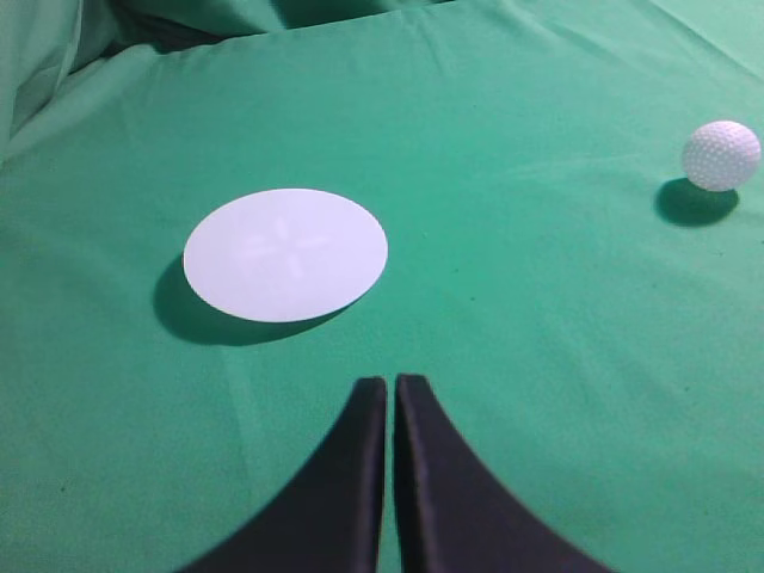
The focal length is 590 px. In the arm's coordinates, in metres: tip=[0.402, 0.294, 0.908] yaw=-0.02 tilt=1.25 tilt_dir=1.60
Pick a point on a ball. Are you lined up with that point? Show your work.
Ball: at (722, 154)
Where the gripper would land if lowered straight down: below the image
Offset right in the image ~ 0.175 m
Offset up in the image ~ 0.224 m
Image right, in the arm's axes = (cos(yaw), sin(yaw)) = (cos(-0.02), sin(-0.02)) = (1.000, -0.020)
Image up, in the arm's axes = (-sin(yaw), cos(yaw)) = (0.020, 1.000)
Move = offset right * image right + offset up * image up = 0.175 * (1.000, -0.020) + 0.224 * (0.020, 1.000) = (0.179, 0.221) m
Target = tip + move = (0.402, 0.294) + (0.179, 0.221) = (0.581, 0.515) m
Distance to move = sqrt(0.179**2 + 0.221**2) = 0.284 m
Lined up (within 0.02 m)? 0.284 >= 0.02, so no
